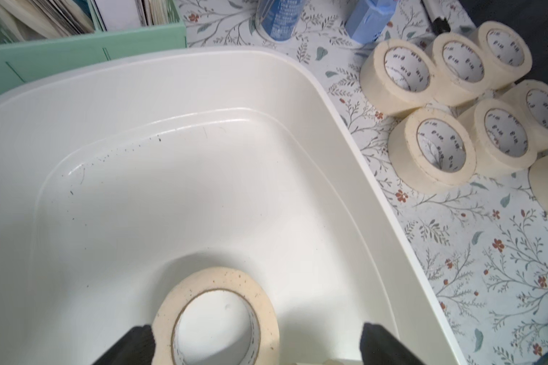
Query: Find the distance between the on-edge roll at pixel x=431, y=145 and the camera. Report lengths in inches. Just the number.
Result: 15.2
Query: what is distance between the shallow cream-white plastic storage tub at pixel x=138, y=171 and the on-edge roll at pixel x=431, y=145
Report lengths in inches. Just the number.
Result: 17.0
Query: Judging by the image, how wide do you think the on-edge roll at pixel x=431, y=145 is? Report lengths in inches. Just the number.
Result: 4.8
